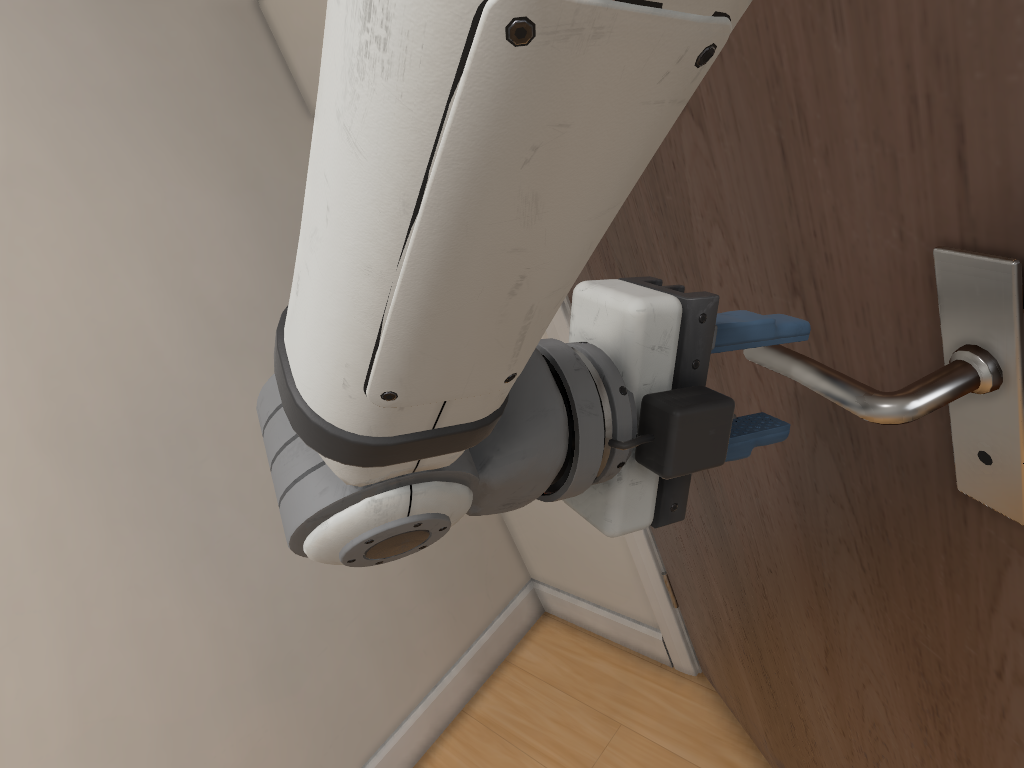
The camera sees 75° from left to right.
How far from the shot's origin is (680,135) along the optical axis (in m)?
0.499

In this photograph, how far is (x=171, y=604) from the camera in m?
1.106

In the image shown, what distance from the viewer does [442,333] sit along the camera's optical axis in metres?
0.149

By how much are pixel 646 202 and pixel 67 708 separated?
1111 millimetres

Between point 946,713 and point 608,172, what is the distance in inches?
23.04

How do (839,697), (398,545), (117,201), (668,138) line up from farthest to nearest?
(117,201) > (839,697) > (668,138) > (398,545)

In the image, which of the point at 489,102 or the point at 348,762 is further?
the point at 348,762

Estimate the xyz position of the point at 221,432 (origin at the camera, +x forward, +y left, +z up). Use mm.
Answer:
(1142, 496, -83)

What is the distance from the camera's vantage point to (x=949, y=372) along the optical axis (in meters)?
0.318

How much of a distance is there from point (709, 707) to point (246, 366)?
110.1cm

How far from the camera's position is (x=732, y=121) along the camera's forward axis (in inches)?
16.96

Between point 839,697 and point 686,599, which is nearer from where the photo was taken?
point 839,697

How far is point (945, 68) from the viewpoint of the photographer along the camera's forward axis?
0.276m

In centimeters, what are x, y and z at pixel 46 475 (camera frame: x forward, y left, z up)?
(97.5, 67.9, -13.4)

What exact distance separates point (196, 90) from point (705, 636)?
1.270 m

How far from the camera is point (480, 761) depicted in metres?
1.411

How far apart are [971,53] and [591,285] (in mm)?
173

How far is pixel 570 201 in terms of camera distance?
0.413 feet

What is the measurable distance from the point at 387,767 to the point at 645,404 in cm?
142.4

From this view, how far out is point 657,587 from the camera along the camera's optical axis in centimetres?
130.1

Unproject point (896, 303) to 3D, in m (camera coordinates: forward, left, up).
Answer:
(0.365, -0.210, 0.044)

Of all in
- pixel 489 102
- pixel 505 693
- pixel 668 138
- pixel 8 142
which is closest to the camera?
pixel 489 102

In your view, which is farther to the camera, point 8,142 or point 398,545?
point 8,142
